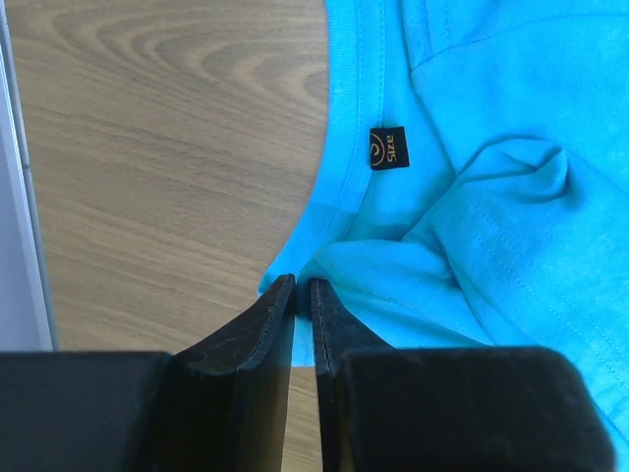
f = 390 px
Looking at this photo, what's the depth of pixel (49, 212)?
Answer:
21.7 centimeters.
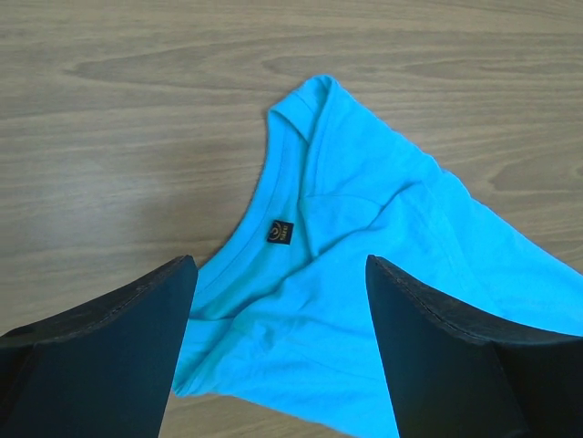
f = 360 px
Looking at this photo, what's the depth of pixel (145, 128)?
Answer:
22.9 centimeters.
